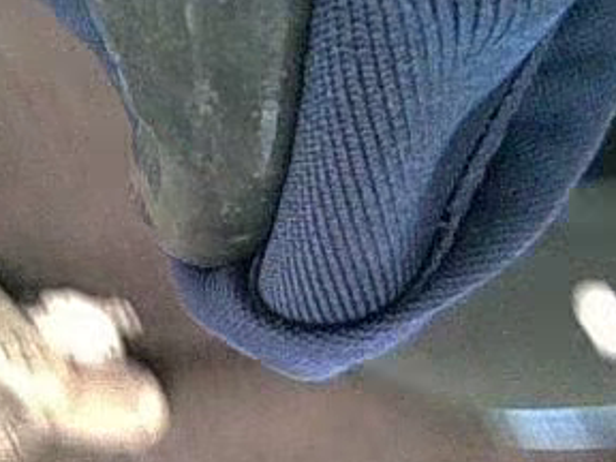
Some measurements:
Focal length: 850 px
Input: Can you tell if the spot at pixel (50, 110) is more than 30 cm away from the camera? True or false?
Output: True
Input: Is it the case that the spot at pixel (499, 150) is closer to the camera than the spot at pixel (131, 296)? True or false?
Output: True
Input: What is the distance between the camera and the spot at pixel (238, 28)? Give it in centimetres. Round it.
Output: 6 cm
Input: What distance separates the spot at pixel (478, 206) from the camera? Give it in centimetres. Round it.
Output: 8 cm
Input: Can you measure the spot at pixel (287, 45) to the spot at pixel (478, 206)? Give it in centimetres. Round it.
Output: 3 cm
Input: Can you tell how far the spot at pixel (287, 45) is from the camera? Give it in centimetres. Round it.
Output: 6 cm
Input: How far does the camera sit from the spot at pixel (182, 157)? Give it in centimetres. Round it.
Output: 7 cm
